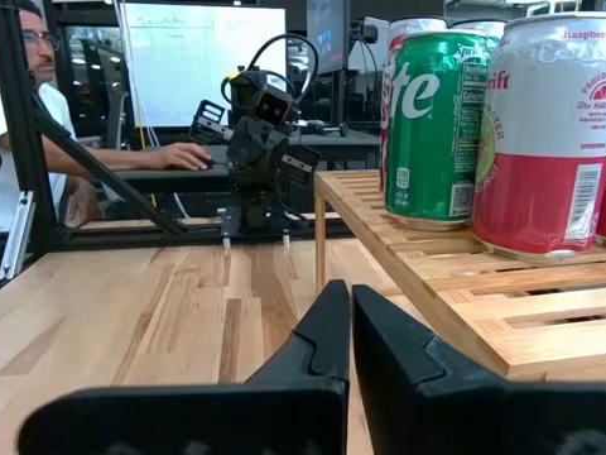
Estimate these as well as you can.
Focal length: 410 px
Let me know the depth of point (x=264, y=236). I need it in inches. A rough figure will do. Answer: roughly 30 inches
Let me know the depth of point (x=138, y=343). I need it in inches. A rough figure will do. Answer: roughly 18 inches
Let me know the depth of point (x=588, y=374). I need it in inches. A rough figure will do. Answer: roughly 6 inches
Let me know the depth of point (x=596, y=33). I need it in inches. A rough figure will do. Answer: roughly 7 inches
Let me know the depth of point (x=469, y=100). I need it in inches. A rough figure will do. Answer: roughly 9 inches
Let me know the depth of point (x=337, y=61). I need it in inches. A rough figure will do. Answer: roughly 51 inches
